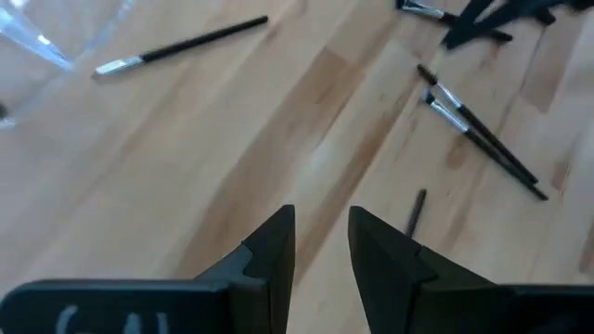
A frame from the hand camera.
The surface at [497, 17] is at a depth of 17.4 centimeters.
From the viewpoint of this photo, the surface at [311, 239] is 22.6 centimeters away.
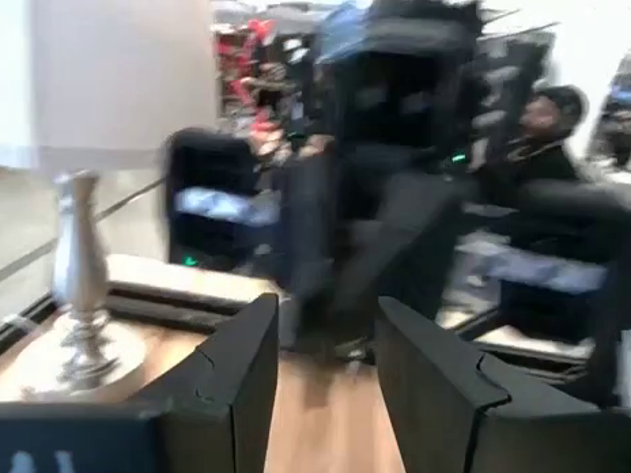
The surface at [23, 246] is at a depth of 252.3 centimeters.
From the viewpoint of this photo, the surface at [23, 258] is 238.9 centimeters away.
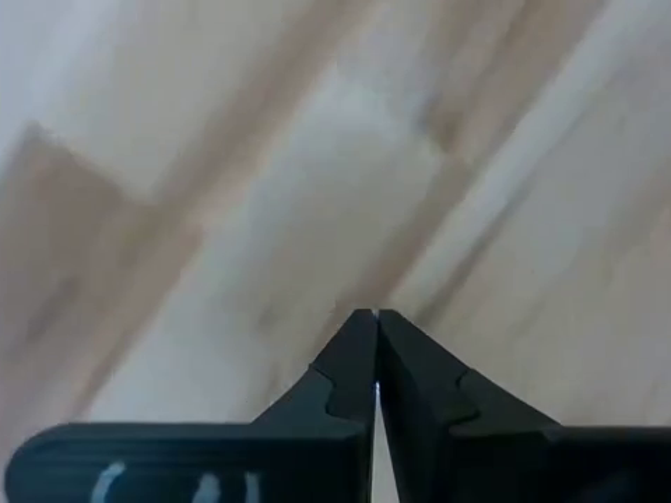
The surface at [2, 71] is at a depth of 9.2 centimeters.
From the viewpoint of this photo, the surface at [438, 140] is 10.2 centimeters away.
